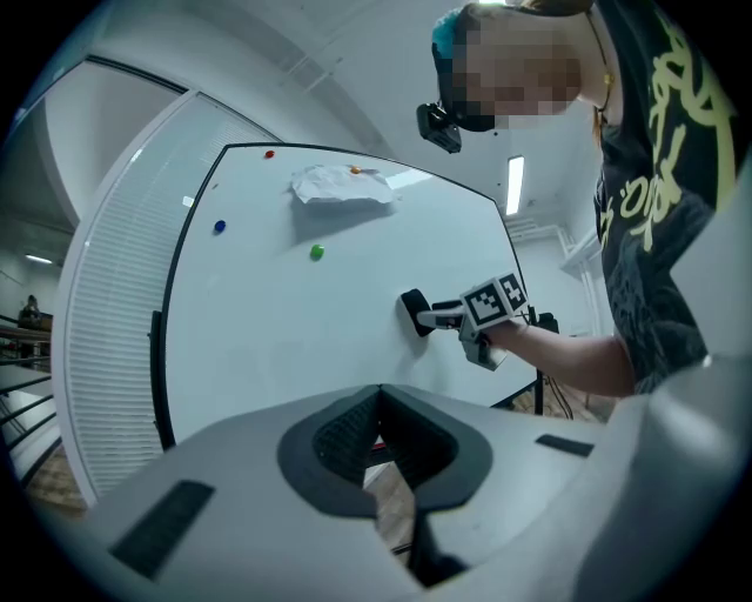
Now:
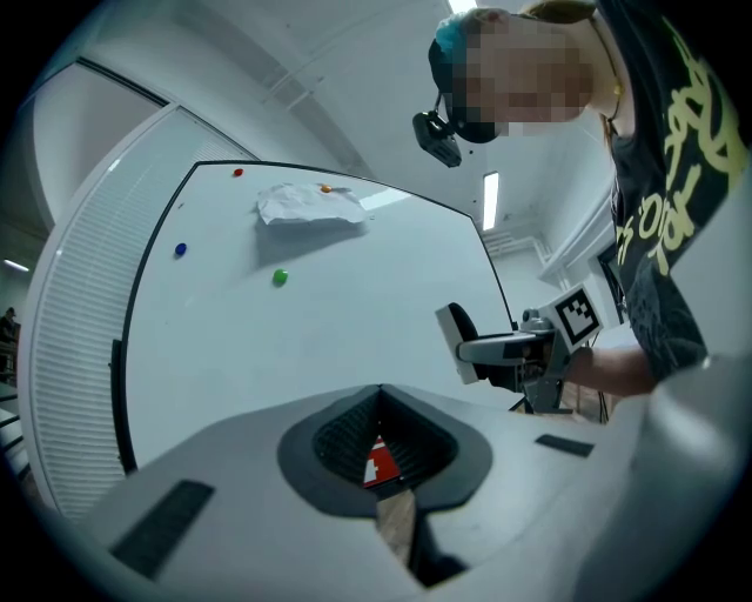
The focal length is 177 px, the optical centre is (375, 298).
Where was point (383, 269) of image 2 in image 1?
[410, 248]
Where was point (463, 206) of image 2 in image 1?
[487, 189]
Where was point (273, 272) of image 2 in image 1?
[310, 247]
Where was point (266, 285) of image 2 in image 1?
[303, 261]
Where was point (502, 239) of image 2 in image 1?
[525, 225]
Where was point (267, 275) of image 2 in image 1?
[304, 251]
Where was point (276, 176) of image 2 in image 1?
[307, 158]
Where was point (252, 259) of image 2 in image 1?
[289, 236]
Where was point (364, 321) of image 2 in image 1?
[392, 295]
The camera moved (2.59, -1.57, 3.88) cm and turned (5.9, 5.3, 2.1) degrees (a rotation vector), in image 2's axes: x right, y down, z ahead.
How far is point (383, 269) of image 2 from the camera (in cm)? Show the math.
Match in image 1: (410, 248)
Lens distortion: small
With the camera's turn undone = (410, 248) rotated by (-5.9, -5.3, -2.1) degrees = (391, 267)
Parallax in x = 391 - 383 = 8 px, too small to triangulate
Depth: about 45.9 cm
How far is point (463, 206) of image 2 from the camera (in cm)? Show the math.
Match in image 1: (487, 189)
Lens distortion: too large to triangulate
Depth: about 244.4 cm
